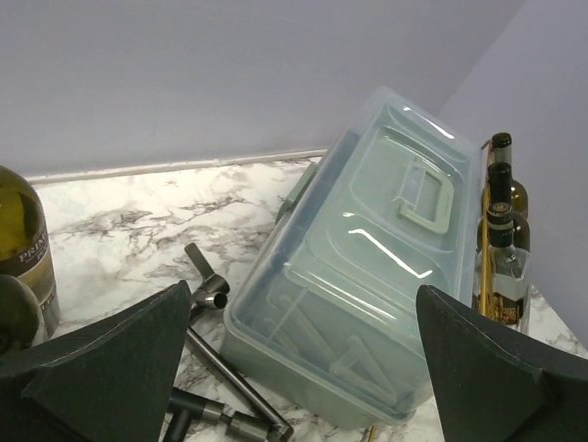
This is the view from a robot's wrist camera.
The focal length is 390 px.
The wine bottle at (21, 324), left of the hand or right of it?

left

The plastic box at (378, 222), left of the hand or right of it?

right

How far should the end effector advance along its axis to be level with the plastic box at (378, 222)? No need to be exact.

18 centimetres

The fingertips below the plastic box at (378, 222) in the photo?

yes

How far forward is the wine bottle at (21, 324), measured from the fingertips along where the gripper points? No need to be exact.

3 centimetres

